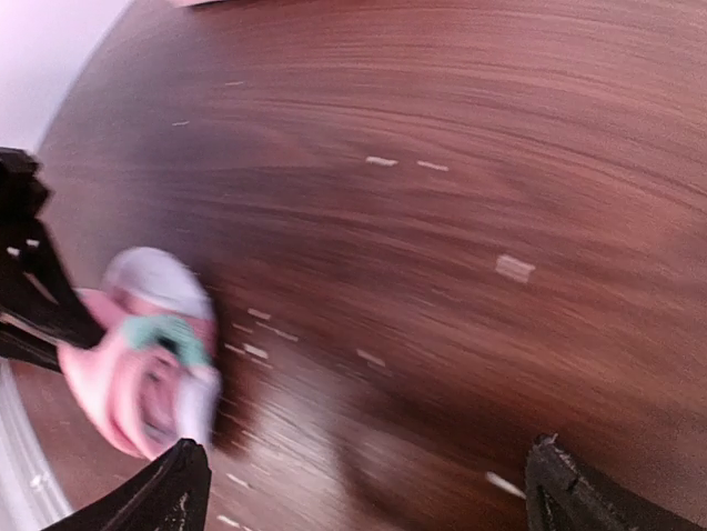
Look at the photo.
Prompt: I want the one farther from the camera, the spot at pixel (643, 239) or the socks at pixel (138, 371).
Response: the socks at pixel (138, 371)

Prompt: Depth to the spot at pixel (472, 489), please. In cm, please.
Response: roughly 9.9 centimetres

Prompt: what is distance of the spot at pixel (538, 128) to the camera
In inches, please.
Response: roughly 4.9 inches

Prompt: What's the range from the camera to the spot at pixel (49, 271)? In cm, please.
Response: roughly 14.5 centimetres

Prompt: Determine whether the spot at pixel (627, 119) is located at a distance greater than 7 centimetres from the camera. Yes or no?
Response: yes

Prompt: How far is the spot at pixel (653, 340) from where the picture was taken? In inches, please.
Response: roughly 3.5 inches

